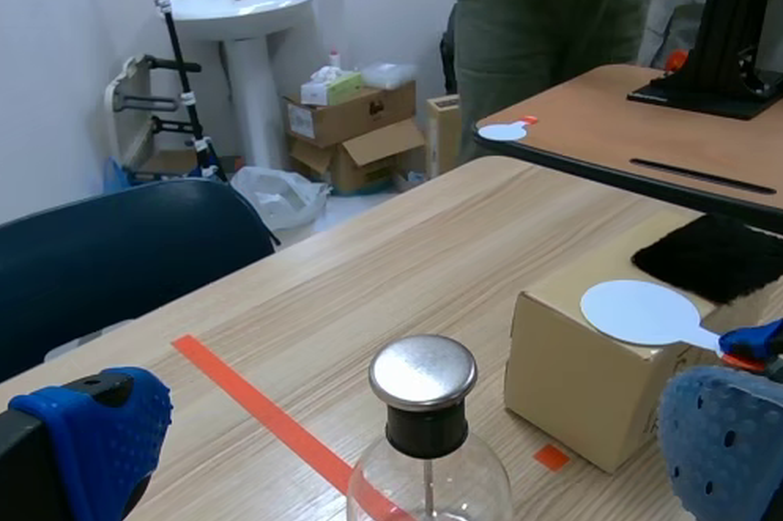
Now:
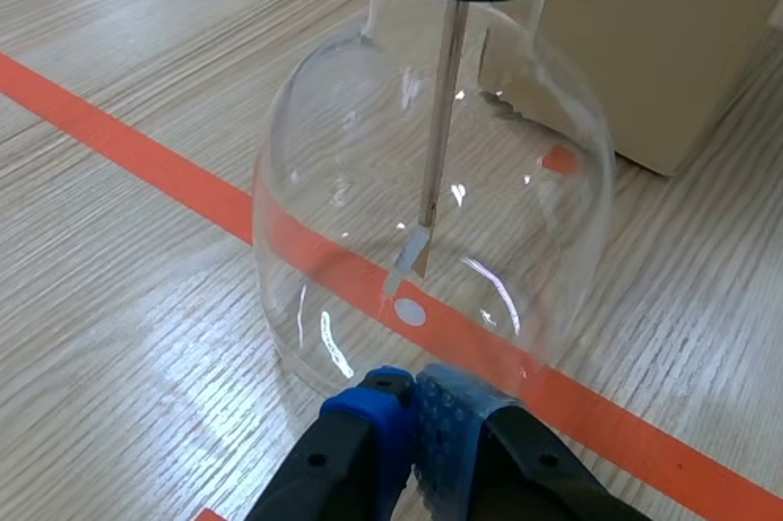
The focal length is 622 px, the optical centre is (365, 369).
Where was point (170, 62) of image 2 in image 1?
[323, 380]
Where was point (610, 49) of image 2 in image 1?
[566, 400]
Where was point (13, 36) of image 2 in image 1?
[241, 360]
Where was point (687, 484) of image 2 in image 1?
out of view
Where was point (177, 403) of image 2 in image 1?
out of view
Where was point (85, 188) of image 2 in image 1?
[271, 460]
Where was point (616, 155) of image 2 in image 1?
[581, 455]
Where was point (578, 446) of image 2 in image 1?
out of view
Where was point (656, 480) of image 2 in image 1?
out of view
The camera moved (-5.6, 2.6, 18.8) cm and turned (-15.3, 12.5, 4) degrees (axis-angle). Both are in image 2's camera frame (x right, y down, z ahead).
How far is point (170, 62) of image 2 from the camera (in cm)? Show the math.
Match in image 1: (323, 380)
Lens distortion: small
Corrected for the turn = (323, 380) rotated by (15.3, -12.5, -4) degrees = (173, 215)
Disparity in y = 215 - 62 = 153 px
Pixels from centre = 215 - 369 = -154 px
Depth = (focal length * move down - pixels from centre * move ahead) / disparity = (622 * 2.6 - (-154) * 18.8) / 153 = (1617.2 - (-2895.2)) / 153 = 4512.4 / 153 = 29.5 cm
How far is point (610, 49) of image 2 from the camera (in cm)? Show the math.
Match in image 1: (566, 400)
Lens distortion: small
Corrected for the turn = (566, 400) rotated by (15.3, -12.5, -4) degrees = (422, 224)
Disparity in x = 422 - 610 = -188 px
Pixels from centre = 422 - 365 = 57 px
Depth = (focal length * move right - pixels from centre * move ahead) / disparity = (622 * (-5.6) - 57 * 18.8) / (-188) = (-3483.2 - 1071.6) / (-188) = -4554.8 / (-188) = 24.2 cm
